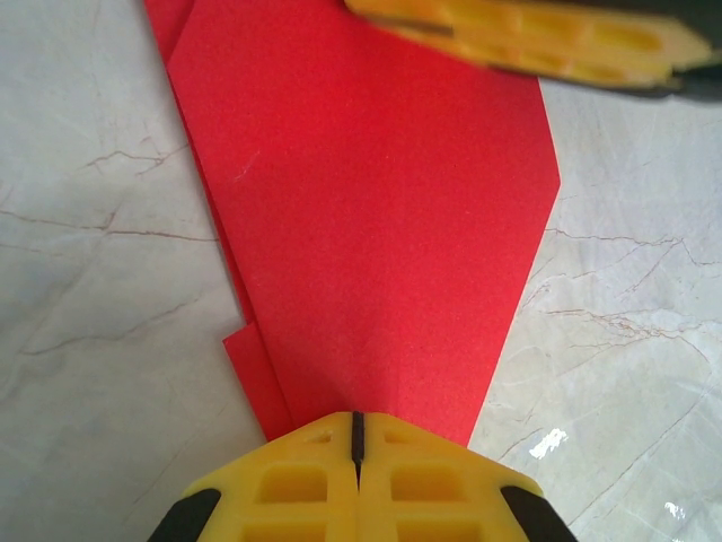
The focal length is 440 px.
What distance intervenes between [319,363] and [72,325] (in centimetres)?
4.3

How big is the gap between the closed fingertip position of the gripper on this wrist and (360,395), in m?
0.009

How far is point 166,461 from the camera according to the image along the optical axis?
77 millimetres

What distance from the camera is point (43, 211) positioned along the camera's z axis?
0.066 m

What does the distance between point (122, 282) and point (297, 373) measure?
35mm

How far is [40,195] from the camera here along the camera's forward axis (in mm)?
66

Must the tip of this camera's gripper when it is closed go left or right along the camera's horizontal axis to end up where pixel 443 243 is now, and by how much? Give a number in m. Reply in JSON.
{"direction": "right", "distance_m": 0.020}

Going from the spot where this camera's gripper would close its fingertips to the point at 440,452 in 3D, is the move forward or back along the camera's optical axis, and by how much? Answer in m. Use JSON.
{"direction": "back", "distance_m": 0.021}

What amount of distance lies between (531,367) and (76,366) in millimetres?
111

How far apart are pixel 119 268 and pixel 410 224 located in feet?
0.192

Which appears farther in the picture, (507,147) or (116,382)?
(507,147)

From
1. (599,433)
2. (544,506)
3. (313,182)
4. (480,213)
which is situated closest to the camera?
(544,506)

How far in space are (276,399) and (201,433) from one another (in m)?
0.015

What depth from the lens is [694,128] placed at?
0.561ft

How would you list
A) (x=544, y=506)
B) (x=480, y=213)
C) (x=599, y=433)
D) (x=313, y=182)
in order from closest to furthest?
(x=544, y=506)
(x=313, y=182)
(x=480, y=213)
(x=599, y=433)

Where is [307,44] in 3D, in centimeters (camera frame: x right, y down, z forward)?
(-0.9, -4.3, 8.3)

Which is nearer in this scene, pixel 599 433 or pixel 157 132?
pixel 157 132

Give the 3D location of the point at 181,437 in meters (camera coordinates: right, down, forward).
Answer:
(-0.031, 0.029, 0.078)

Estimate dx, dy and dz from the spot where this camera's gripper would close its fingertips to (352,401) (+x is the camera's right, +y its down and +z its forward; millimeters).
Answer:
(-1, -8, 1)

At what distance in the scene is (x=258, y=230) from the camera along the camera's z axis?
0.265ft

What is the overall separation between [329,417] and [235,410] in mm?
18

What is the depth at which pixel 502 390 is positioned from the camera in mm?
121

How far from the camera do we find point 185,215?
7.7 centimetres

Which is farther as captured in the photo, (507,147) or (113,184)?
(507,147)

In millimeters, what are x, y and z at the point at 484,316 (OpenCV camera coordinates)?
(33, 11, 114)

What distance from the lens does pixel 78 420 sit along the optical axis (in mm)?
70

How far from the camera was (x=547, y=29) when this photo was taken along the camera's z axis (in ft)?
0.230
